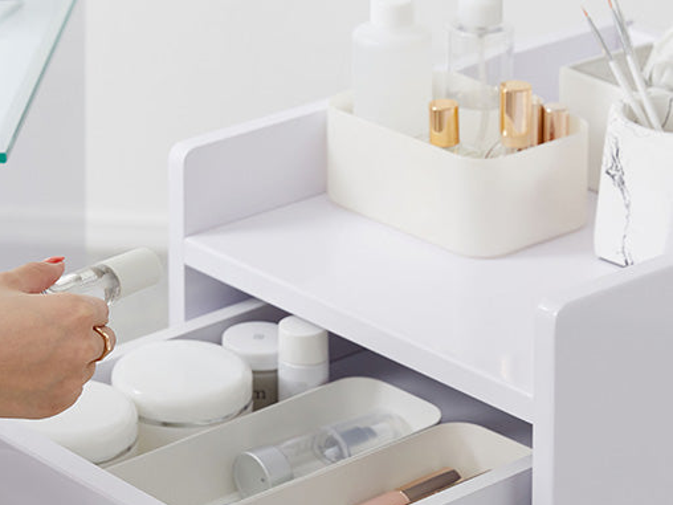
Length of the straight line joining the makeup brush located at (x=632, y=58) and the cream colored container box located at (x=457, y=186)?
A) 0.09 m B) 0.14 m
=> B)
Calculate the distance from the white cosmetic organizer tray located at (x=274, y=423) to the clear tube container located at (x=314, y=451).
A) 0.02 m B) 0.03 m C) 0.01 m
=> B)
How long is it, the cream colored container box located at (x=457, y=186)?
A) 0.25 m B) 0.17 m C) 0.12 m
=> B)
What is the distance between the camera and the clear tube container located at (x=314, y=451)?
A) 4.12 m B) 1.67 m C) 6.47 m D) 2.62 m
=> B)
